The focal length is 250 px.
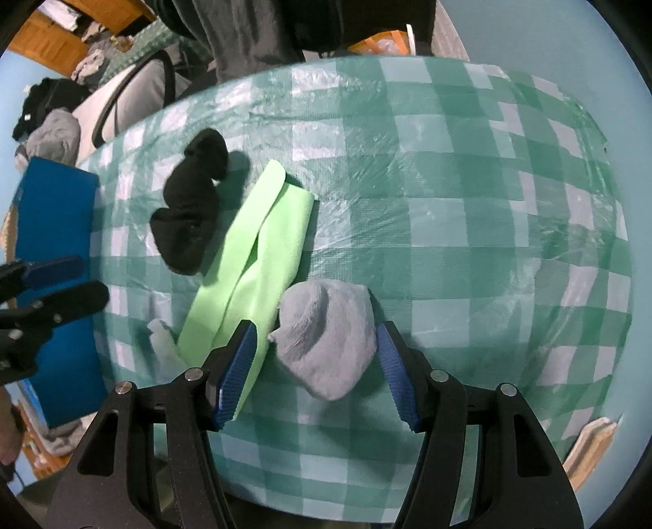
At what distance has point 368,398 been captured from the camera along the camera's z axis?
138 millimetres

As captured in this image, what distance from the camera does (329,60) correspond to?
0.152 metres

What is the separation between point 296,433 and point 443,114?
243 millimetres

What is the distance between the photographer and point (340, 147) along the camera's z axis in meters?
0.148

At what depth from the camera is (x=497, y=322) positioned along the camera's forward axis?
4.69 inches

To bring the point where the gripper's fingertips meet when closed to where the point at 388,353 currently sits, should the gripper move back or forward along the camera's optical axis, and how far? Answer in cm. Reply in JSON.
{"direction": "back", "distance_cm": 2.9}

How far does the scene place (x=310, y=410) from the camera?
0.147 metres

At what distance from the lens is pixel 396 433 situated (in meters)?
0.131

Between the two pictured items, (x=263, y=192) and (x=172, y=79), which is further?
(x=172, y=79)

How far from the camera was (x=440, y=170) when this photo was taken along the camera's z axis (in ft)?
0.434

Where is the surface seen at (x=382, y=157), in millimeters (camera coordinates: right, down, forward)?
(41, -66, 142)

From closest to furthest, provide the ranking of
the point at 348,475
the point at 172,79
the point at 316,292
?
1. the point at 316,292
2. the point at 348,475
3. the point at 172,79

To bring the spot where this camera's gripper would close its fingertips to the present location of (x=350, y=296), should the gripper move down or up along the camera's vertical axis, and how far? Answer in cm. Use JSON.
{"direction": "up", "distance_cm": 2.1}

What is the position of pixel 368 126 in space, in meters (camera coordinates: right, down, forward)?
(0.035, -0.090, 0.144)

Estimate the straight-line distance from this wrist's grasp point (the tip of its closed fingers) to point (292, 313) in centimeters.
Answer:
2.7

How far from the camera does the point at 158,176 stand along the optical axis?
18.7cm

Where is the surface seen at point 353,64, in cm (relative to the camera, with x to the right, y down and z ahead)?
(2.9, -15.3, 14.7)

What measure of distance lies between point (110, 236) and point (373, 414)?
29.6cm

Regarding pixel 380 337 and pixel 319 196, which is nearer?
pixel 380 337

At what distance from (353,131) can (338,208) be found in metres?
0.055

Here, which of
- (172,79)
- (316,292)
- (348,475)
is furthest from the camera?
(172,79)

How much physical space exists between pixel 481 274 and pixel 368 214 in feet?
0.254

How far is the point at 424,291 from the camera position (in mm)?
133

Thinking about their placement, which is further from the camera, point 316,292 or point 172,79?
point 172,79

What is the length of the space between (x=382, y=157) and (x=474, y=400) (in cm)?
13.7

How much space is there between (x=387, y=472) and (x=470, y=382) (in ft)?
0.292

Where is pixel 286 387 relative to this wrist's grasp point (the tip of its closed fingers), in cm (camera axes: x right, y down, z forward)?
(-2.0, 4.5, 2.2)
